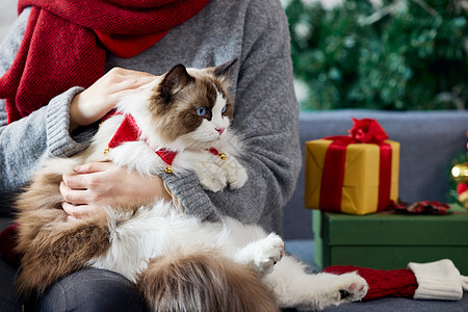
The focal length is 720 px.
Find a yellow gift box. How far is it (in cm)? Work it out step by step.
Pixel: (354, 177)
Edge pixels: (306, 178), (397, 175)
Span in pixels = √((397 - 306)² + (178 - 175)²) = 91 px
True span ≈ 15.7 cm
Depth = focal length · true span / span in pixels = 720 · 15.7 / 91 = 124.2 cm
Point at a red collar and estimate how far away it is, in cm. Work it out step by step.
Pixel: (135, 135)
Edge pixels: (102, 121), (224, 159)
Span in pixels = √((224 - 102)² + (159 - 121)²) = 128 px
True span ≈ 16.7 cm
Depth = focal length · true span / span in pixels = 720 · 16.7 / 128 = 93.9 cm
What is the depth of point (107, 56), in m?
1.09
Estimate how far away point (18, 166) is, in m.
1.01
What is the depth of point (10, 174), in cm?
102.2
